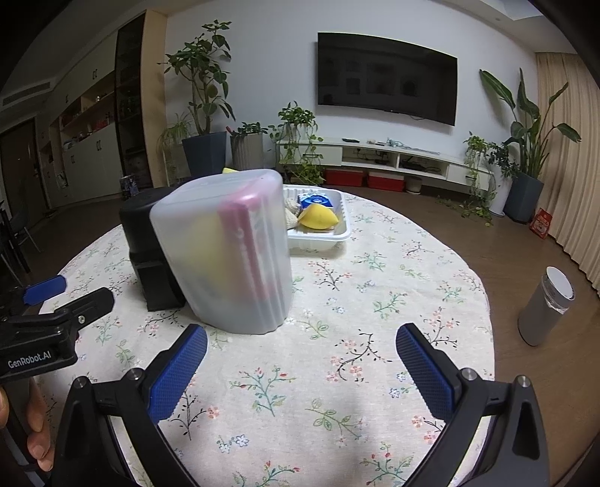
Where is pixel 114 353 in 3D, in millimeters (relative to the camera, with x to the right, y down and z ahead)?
(-187, 93, 160)

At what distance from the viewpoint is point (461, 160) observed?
1.598 meters

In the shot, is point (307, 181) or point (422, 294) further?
point (307, 181)

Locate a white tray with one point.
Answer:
(330, 234)

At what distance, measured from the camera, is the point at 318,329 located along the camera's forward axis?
0.663 ft

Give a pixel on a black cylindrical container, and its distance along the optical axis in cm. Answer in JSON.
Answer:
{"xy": [149, 239], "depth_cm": 18.4}

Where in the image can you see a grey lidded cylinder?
[547, 306]

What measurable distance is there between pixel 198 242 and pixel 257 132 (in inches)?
73.40

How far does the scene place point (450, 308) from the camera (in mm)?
212

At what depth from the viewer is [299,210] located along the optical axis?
37.6 cm

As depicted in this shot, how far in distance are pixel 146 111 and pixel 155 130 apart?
25.0 centimetres

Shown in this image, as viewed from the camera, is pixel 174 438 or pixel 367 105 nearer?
pixel 174 438

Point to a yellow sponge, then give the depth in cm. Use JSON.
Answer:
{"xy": [316, 217], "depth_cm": 33.8}

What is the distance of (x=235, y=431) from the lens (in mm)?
123

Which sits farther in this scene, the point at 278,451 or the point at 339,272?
the point at 339,272

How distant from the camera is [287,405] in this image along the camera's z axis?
0.469ft

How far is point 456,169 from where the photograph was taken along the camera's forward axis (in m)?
1.545

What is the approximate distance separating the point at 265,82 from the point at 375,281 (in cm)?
213.6

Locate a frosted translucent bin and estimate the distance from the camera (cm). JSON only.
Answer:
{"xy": [228, 250], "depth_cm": 15.1}

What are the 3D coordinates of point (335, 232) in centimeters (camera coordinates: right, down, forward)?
(5.2, -4.1, 33.4)

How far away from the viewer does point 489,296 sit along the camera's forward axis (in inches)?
32.77

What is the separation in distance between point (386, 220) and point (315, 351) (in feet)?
0.948
